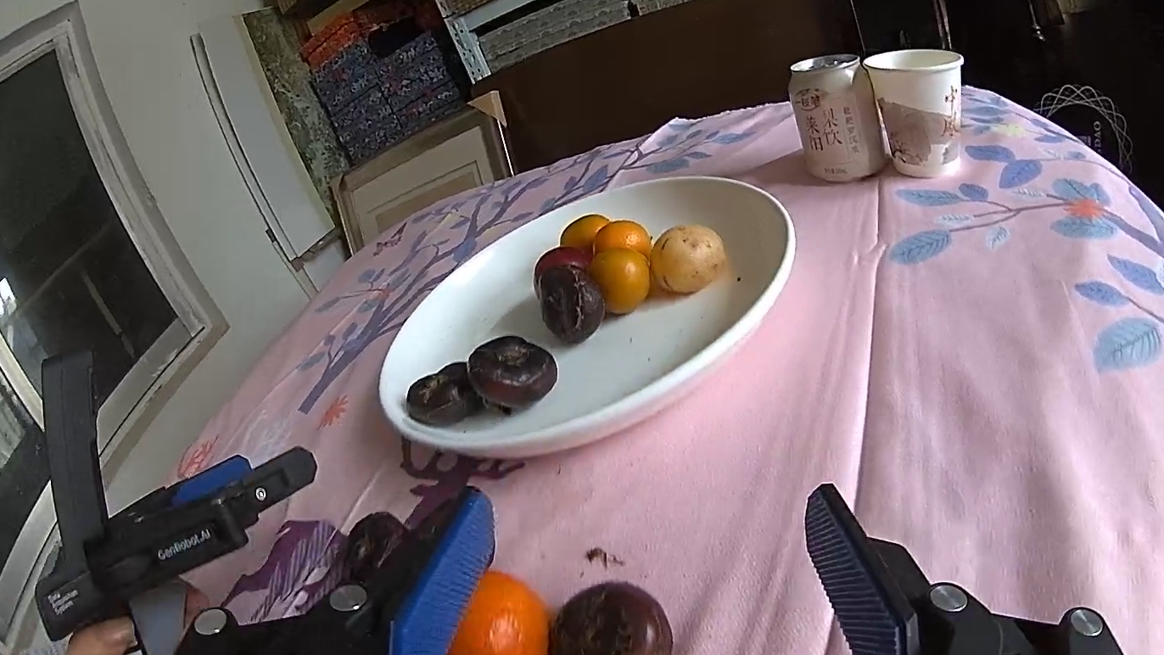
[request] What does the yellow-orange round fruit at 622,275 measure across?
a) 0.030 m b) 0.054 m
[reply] a
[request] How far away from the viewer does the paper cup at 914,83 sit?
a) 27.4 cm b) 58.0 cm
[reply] a
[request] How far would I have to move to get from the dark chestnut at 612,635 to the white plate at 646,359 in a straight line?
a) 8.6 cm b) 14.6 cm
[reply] b
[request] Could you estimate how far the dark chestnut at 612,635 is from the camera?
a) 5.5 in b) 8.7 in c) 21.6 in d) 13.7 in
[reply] a
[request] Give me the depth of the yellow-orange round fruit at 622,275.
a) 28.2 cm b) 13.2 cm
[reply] a
